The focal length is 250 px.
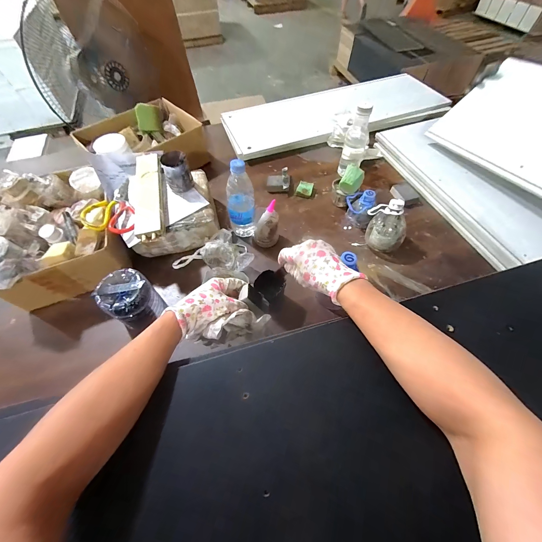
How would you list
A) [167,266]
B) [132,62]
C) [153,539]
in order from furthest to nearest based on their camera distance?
1. [132,62]
2. [167,266]
3. [153,539]

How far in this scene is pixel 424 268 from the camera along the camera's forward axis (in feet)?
2.060

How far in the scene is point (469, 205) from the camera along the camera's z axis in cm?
70.8

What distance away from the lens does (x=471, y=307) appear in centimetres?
36.3

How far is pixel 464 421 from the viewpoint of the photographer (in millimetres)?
240

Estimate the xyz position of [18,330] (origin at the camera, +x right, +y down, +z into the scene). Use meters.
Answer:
(-0.565, 0.133, 0.562)

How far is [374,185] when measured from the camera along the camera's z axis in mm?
797

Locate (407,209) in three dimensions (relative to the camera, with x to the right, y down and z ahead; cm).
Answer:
(39.9, -18.0, 73.6)

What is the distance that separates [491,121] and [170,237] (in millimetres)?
945

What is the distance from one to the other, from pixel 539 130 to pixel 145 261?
1087 mm

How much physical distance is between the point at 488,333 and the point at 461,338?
0.132 ft

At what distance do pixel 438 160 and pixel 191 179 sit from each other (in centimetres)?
76.0

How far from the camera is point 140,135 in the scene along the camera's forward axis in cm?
82.2

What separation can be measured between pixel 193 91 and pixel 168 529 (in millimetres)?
1845

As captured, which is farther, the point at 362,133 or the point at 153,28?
the point at 153,28

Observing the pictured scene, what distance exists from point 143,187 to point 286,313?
48.3 cm

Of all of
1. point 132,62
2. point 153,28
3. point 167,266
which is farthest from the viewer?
point 153,28

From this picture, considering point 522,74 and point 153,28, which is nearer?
point 522,74

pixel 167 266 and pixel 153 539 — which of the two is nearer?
pixel 153 539

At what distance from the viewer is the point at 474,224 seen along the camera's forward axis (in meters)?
0.682

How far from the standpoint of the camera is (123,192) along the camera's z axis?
2.098ft

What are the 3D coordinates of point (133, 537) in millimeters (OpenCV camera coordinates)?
(-132, 257, 242)

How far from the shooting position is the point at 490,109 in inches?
28.75
